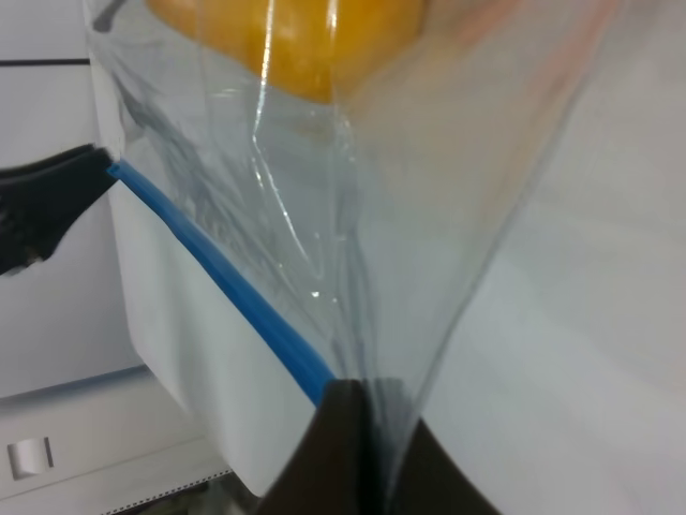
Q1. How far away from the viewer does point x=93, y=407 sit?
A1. Approx. 1.026 meters

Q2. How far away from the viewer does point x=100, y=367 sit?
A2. Approx. 0.797 meters

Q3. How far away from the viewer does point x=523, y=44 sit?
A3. Approx. 0.196 meters

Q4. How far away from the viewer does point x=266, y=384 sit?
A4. Approx. 0.405 meters

